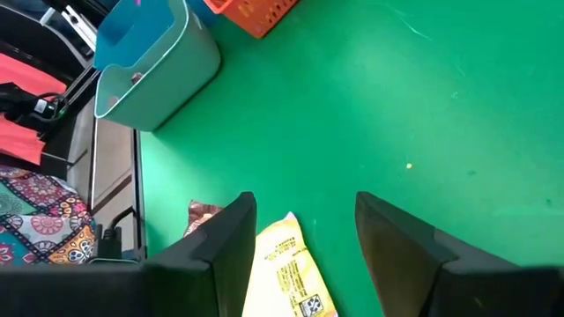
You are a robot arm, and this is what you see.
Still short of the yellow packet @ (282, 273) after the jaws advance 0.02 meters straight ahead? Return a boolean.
true
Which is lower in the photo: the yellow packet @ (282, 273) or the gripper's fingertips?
the yellow packet @ (282, 273)
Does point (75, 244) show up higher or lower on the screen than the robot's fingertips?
lower
